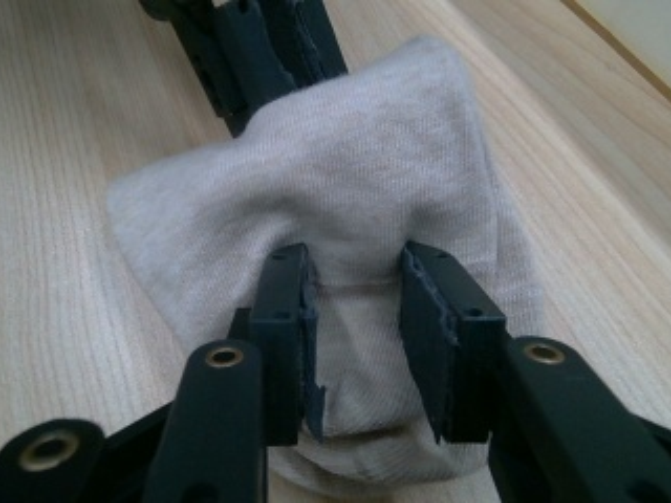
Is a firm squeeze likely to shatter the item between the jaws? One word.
No

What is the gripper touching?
The gripper's fingers are touching a piece of light grey fabric.

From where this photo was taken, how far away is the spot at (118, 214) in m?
Around 0.088 m.

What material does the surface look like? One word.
Wood

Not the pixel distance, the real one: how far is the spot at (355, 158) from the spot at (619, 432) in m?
Around 0.055 m.

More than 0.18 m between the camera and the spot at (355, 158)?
No.

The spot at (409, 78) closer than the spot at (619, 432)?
No.

